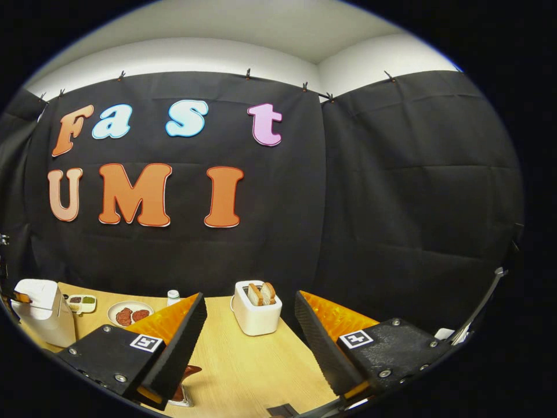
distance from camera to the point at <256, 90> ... 84 centimetres.
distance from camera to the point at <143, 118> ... 61 centimetres.
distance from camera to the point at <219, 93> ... 75 centimetres.
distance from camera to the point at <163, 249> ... 70 centimetres.
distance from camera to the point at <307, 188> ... 97 centimetres.
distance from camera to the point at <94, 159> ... 51 centimetres.
